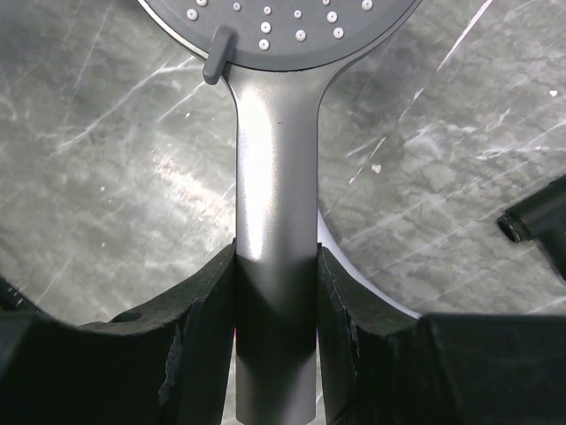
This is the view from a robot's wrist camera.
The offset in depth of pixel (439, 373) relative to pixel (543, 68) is -0.19 metres.
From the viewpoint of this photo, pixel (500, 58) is 0.23 metres away.
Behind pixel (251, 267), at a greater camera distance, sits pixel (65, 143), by 0.15 metres.
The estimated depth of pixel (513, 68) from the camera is 0.23 metres.
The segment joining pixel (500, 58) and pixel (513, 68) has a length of 0.01 metres.
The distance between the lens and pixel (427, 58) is 0.23 metres.
